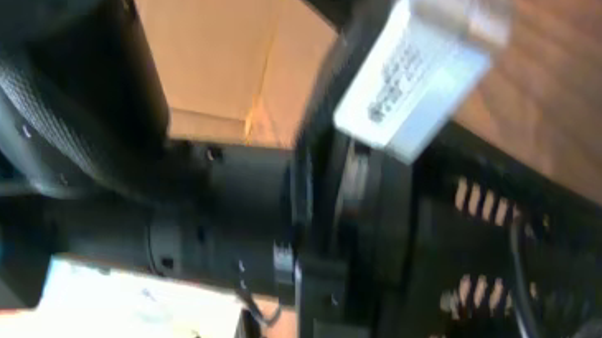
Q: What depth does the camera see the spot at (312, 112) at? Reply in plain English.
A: Maybe 14.4 cm.
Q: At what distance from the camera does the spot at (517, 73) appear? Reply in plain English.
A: Around 26.7 cm.
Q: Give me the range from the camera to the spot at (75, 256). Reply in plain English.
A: Maybe 19.1 cm.
